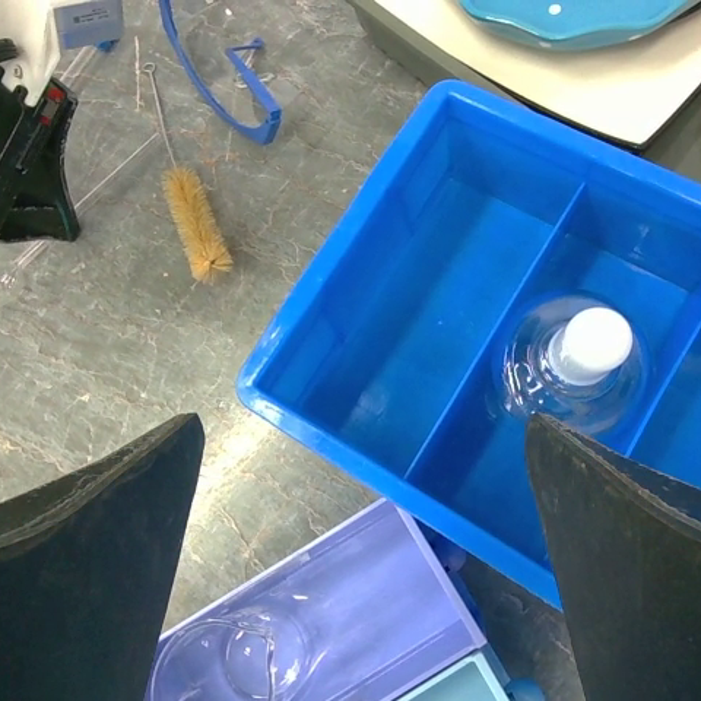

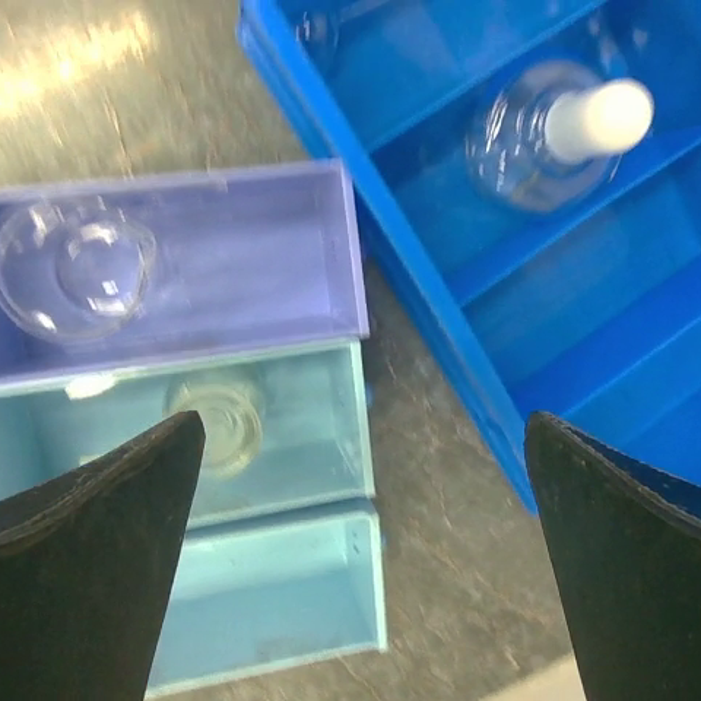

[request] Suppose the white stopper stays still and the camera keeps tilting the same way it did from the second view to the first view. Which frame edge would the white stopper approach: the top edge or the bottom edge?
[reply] the bottom edge
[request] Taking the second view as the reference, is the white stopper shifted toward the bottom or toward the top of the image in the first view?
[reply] toward the bottom
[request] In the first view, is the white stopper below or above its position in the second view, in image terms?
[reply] below
